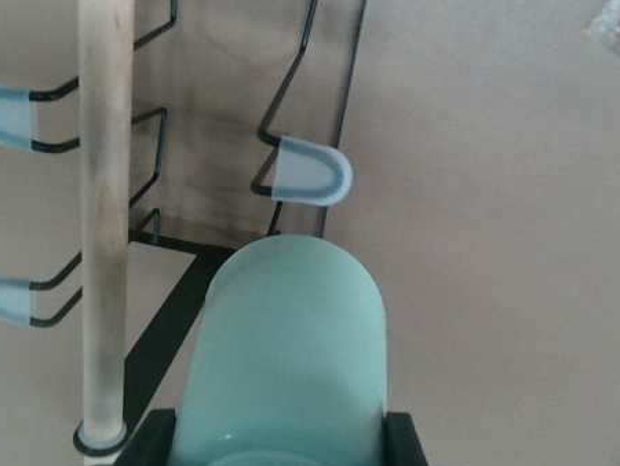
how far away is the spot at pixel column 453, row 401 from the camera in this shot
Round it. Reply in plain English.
0.38 metres or so.
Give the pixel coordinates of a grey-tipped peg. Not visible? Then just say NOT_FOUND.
column 309, row 173
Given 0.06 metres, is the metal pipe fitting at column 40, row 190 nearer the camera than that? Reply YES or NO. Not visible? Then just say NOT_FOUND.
NOT_FOUND
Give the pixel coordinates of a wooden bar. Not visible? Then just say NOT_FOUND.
column 105, row 173
